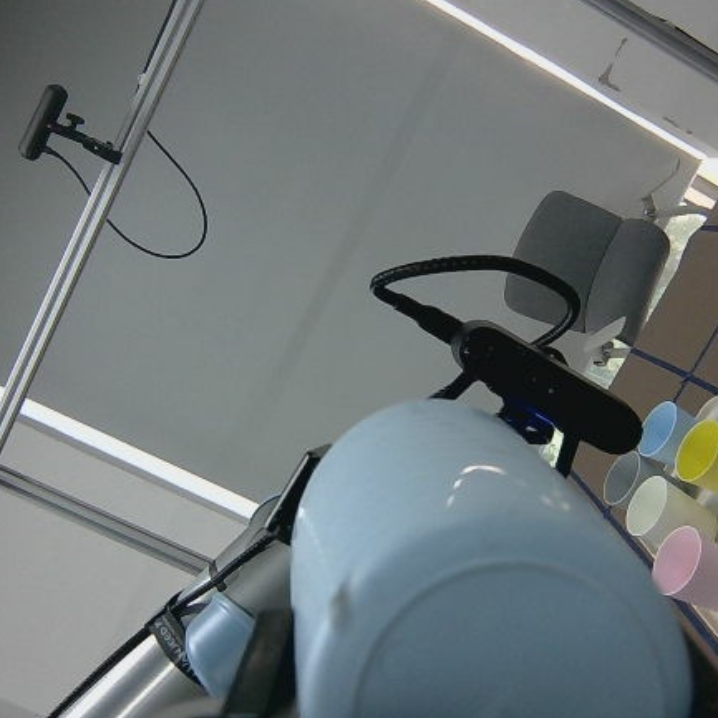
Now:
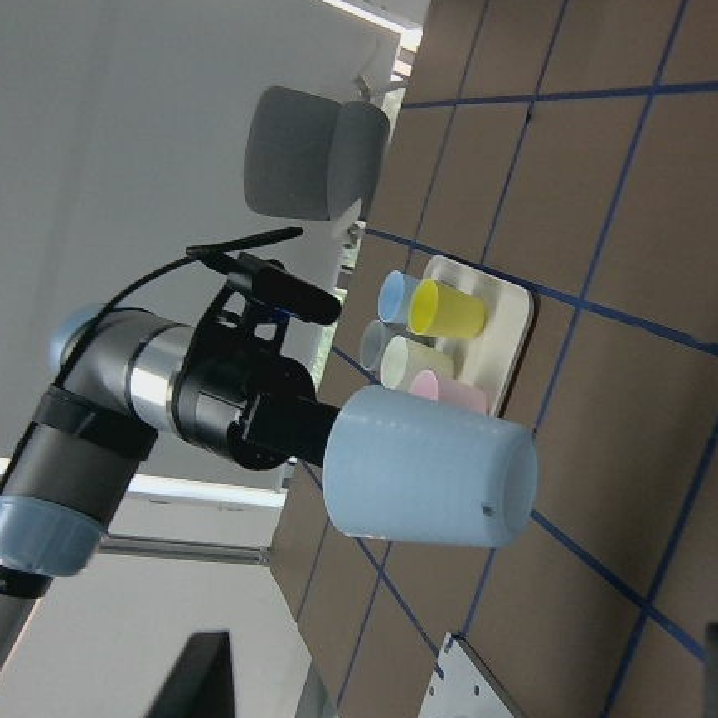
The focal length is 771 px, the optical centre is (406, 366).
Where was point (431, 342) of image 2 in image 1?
[693, 492]
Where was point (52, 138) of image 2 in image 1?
[341, 206]
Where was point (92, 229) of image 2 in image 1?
[354, 295]
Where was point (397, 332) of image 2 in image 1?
[657, 472]
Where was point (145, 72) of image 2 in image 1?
[439, 160]
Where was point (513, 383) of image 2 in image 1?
out of view
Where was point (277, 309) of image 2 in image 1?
moved
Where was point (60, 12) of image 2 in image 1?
[378, 95]
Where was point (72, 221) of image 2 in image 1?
[339, 284]
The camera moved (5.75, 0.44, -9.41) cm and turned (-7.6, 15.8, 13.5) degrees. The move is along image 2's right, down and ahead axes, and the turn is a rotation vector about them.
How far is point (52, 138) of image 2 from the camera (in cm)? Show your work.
In image 1: (341, 206)
Lens distortion: small
Corrected for the turn = (341, 206) rotated by (7.6, -15.8, -13.5) degrees = (57, 129)
Shift in y = 129 − 138 = -9 px, too small to triangulate
Depth by eye ≈ 217.4 cm
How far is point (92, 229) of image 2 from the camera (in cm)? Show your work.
In image 1: (354, 295)
Lens distortion: small
Corrected for the turn = (354, 295) rotated by (7.6, -15.8, -13.5) degrees = (99, 224)
Shift in x = 99 − 92 = 7 px, too small to triangulate
Depth by eye ≈ 226.7 cm
